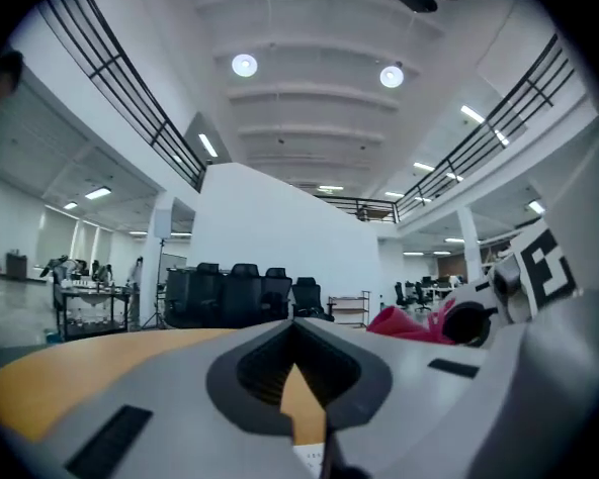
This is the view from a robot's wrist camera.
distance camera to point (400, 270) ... 18ft
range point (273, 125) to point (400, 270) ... 25ft
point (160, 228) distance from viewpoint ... 6ft
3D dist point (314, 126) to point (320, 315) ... 21ft
